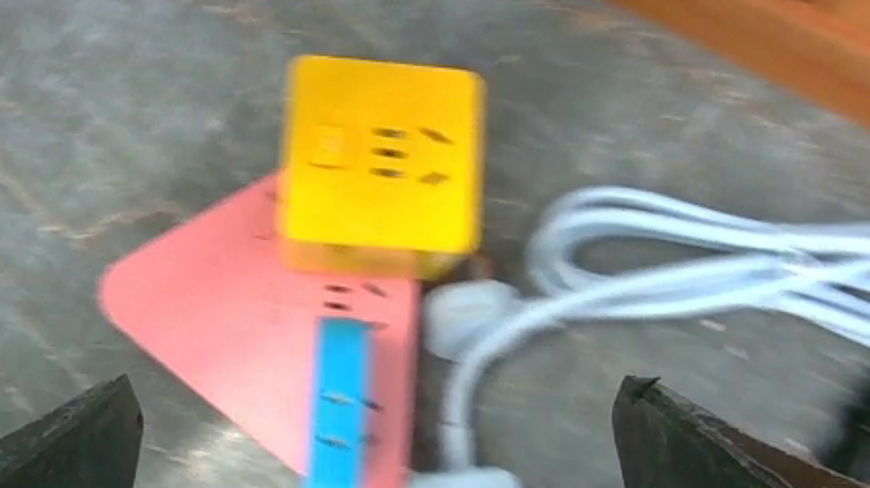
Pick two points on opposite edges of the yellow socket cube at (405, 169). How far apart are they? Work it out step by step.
Physical size: about 6.1 cm
Edge pixels: (284, 161), (481, 175)
Apparent size = sqrt((481 - 284)^2 + (175 - 161)^2) = 197 px
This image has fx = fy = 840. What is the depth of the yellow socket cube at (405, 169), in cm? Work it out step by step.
Depth = focal length * physical size / apparent size = 840 * 6.1 / 197 = 26.0 cm
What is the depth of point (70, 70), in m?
0.375
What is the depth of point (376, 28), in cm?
35.9
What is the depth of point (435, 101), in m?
0.261
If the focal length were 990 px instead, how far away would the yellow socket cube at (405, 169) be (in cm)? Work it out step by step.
Depth = focal length * physical size / apparent size = 990 * 6.1 / 197 = 30.7 cm
